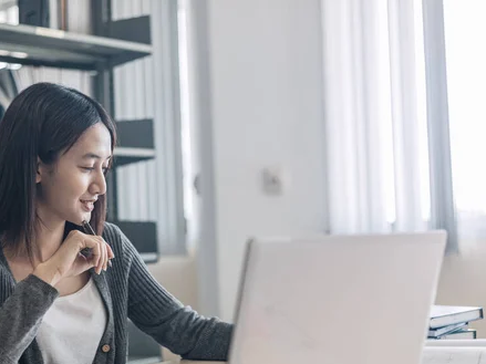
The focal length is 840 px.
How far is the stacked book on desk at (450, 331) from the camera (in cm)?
141.6
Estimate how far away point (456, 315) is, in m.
1.443
